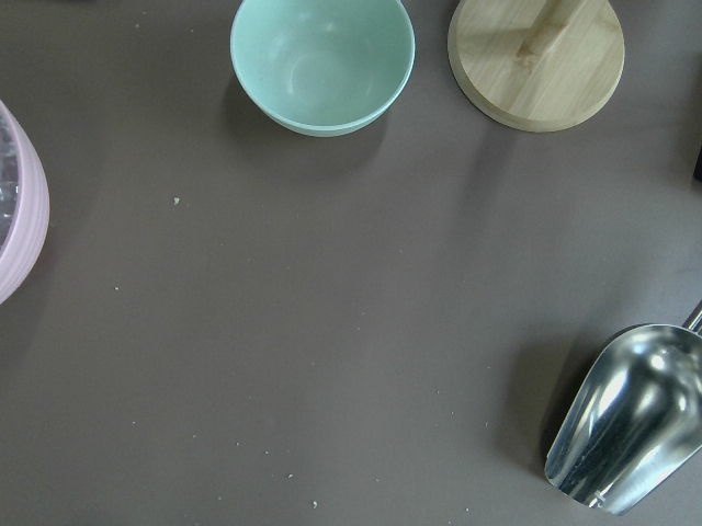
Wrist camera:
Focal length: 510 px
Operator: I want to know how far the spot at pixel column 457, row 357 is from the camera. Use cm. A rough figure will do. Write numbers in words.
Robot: Thirty-nine centimetres.
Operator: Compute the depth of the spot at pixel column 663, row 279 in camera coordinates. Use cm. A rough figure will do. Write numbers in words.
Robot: Forty-one centimetres.
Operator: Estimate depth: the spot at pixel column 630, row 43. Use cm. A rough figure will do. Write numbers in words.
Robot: Forty-four centimetres.
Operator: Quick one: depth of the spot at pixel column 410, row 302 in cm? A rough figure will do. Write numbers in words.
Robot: Forty centimetres.
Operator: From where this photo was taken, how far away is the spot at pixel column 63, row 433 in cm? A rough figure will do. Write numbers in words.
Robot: Thirty-seven centimetres.
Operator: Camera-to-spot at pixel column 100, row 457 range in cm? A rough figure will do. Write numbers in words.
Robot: Thirty-seven centimetres.
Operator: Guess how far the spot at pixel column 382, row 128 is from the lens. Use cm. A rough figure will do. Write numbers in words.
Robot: Forty-two centimetres.
